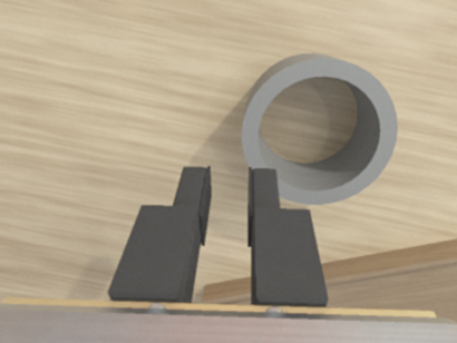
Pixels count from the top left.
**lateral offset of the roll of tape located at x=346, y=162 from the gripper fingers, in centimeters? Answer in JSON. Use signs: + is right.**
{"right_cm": 8.1}

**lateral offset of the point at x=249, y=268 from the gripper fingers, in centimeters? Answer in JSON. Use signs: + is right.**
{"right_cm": 1.2}

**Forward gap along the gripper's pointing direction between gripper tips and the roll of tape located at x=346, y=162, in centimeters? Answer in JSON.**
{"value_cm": 6.1}

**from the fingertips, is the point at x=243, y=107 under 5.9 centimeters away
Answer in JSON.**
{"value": false}

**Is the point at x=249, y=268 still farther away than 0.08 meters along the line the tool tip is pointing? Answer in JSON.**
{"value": false}

